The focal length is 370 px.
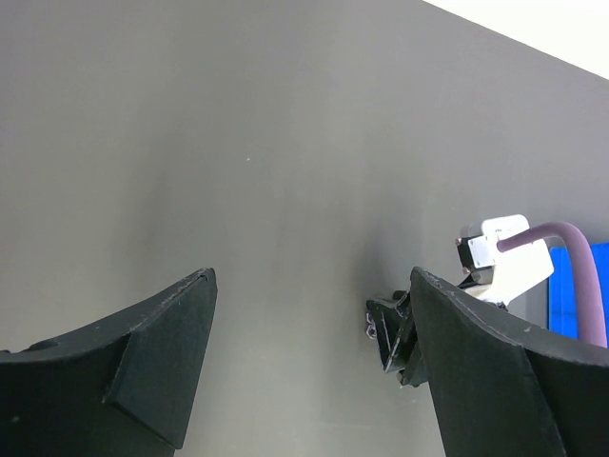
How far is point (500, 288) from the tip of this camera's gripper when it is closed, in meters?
0.154

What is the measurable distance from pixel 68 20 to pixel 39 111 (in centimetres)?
9.5

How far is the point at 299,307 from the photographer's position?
0.368m

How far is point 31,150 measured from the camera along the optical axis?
31.8 centimetres

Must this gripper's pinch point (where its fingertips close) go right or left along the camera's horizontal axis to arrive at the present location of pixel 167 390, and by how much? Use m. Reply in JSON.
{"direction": "left", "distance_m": 0.040}

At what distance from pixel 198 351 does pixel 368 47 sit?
42.3 centimetres

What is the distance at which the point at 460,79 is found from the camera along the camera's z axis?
478 millimetres

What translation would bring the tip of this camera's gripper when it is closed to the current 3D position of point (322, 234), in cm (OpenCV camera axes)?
(1.2, -1.3, 23.9)

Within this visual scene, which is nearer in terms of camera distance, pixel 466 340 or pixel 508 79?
pixel 466 340

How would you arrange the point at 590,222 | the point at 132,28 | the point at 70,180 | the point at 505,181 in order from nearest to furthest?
the point at 70,180 < the point at 132,28 < the point at 505,181 < the point at 590,222

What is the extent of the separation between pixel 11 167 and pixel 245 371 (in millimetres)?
269

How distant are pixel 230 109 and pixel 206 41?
0.078 m

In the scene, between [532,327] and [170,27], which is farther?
[170,27]

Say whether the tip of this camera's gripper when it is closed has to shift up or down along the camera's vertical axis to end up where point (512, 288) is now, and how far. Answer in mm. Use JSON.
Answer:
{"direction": "down", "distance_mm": 20}

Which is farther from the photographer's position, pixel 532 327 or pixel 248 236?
pixel 248 236

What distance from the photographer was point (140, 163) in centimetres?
34.4

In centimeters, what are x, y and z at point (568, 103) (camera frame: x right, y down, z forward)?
(37.7, -18.3, 53.5)

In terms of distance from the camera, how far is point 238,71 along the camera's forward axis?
0.388m

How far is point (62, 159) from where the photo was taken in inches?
12.78

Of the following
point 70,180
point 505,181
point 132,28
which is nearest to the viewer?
point 70,180

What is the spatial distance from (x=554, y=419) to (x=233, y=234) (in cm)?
32.1

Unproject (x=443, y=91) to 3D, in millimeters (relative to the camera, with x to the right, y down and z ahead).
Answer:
(170, -173, 467)

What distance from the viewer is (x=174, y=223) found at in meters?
0.345

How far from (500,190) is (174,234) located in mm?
394

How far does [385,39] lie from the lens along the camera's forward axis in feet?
1.481

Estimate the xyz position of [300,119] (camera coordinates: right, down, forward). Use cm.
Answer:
(-1.0, -11.8, 40.0)

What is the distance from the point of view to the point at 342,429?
0.363m
